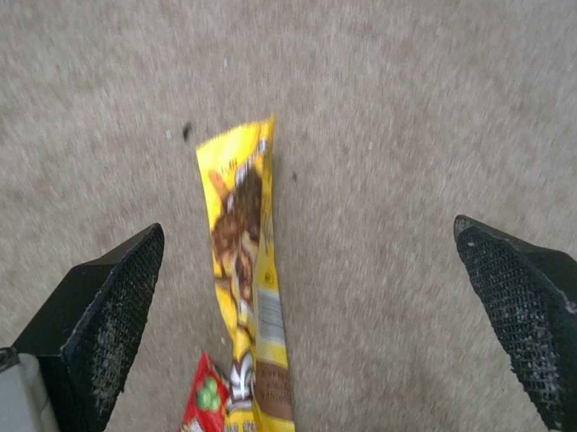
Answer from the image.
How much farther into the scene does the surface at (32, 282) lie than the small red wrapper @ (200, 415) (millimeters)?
35 mm.

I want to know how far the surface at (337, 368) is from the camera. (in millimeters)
244 mm.

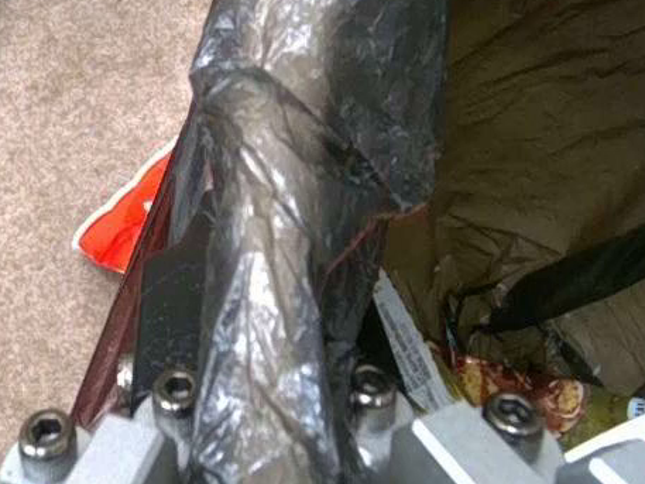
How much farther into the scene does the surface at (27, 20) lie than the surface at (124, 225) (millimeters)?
149 mm.

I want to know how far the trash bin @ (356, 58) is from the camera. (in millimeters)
128 mm.

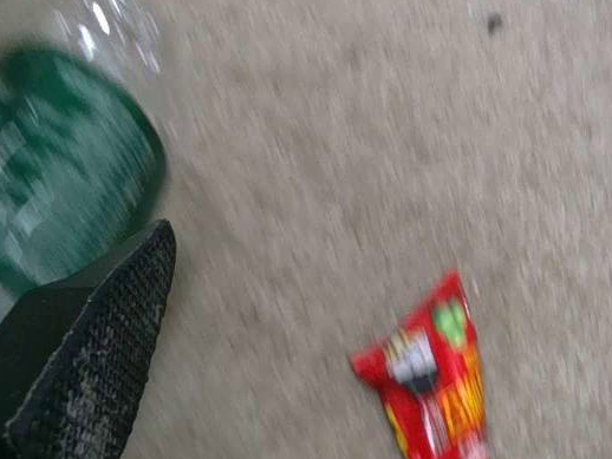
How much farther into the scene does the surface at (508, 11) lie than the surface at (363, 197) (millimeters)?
84 mm.

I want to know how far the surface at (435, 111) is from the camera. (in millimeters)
287 mm.

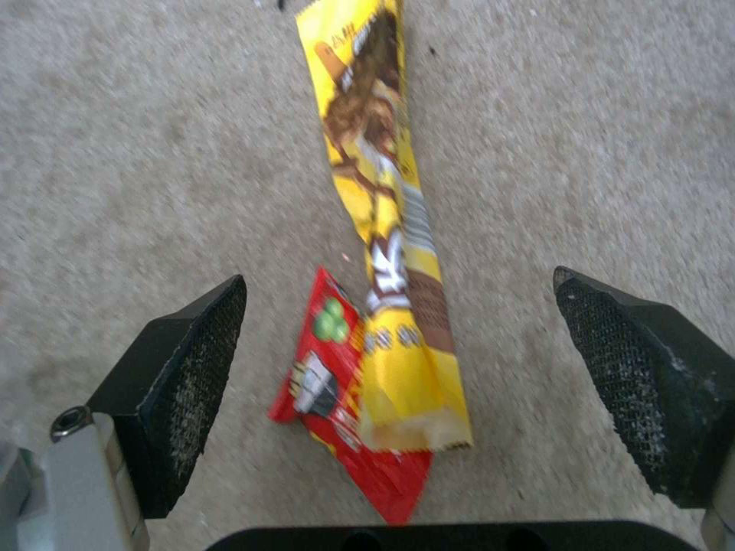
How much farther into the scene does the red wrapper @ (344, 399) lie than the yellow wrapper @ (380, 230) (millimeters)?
28 mm.

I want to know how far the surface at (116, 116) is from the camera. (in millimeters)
204 mm.

